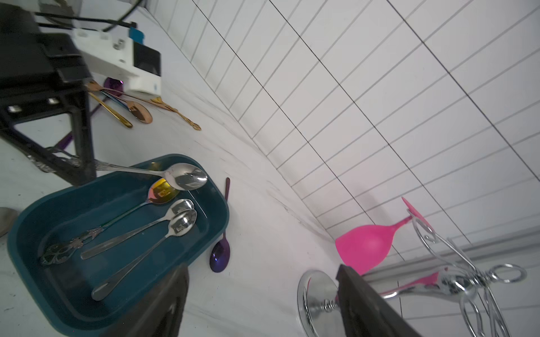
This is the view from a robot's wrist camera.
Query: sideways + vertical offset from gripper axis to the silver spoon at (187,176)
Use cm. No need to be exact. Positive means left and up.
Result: (+12, -6)
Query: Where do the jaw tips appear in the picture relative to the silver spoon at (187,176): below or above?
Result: below
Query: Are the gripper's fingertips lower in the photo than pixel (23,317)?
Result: no
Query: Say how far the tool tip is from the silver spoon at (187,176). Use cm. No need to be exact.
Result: 25
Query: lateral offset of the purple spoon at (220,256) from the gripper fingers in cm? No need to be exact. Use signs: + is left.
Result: +8
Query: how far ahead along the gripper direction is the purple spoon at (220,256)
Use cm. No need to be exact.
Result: 19
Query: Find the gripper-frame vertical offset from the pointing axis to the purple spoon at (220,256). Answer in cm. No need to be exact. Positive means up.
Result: -21
